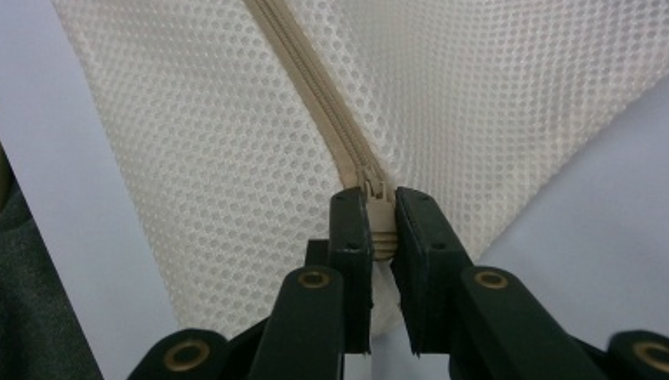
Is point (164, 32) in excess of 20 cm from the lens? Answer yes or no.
no
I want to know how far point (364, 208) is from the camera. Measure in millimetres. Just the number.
87
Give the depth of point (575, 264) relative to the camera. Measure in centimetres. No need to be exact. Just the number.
13
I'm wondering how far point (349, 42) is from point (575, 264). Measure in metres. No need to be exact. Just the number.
0.11
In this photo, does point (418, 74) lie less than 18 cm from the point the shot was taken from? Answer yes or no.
yes
